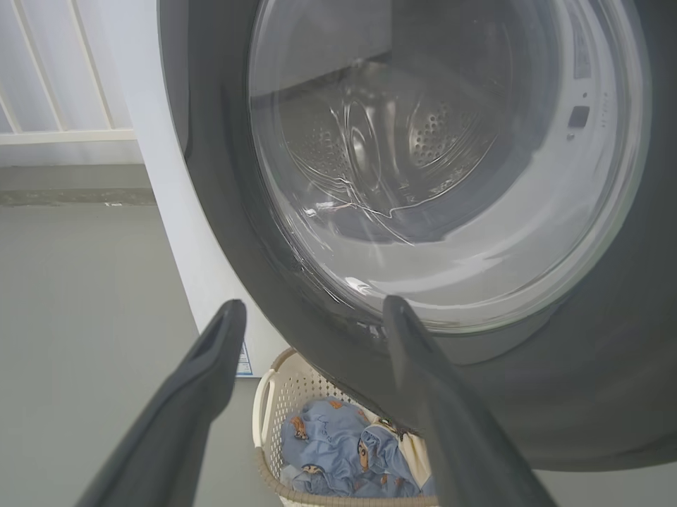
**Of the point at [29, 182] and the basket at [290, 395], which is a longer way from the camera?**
point at [29, 182]

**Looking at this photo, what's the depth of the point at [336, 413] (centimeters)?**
52.9

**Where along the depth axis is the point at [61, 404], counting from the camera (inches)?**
22.9

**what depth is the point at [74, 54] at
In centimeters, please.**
94.6

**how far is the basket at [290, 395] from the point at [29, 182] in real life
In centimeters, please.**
124.0

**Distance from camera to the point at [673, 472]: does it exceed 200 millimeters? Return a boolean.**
True

